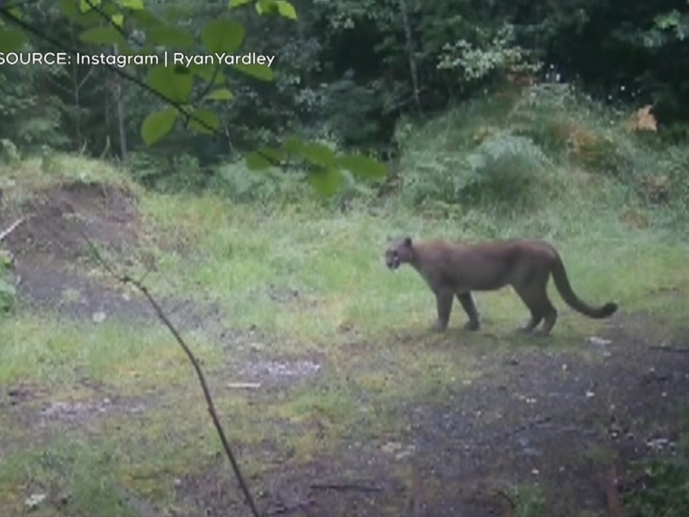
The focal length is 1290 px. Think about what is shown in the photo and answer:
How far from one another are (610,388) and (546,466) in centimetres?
134

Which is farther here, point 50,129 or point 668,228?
point 50,129

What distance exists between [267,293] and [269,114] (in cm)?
621

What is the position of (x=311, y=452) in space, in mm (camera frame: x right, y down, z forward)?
(-149, 869, 5794)

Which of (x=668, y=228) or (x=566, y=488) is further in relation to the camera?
(x=668, y=228)

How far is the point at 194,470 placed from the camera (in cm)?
558

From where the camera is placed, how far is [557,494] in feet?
16.7

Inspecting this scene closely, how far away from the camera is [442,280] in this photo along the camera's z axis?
8341 millimetres

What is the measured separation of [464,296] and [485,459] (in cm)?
278

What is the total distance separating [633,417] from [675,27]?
9.88 metres

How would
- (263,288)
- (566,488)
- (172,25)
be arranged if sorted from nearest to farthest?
(172,25) < (566,488) < (263,288)

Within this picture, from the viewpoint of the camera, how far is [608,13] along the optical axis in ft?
52.3

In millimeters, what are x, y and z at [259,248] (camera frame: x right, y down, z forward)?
(-721, -88, 11026)

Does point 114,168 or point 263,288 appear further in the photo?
point 114,168

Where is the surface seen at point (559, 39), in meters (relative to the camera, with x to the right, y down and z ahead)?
(2.63, -2.68, 15.79)

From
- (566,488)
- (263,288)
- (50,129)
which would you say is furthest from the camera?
(50,129)

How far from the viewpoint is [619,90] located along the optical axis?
52.3ft

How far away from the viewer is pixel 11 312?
29.0 feet

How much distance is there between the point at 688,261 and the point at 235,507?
601cm

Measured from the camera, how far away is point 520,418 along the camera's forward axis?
20.5 feet

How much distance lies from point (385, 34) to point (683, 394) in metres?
10.1

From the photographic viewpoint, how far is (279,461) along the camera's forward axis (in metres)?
5.68

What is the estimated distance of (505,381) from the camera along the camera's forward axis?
6997mm
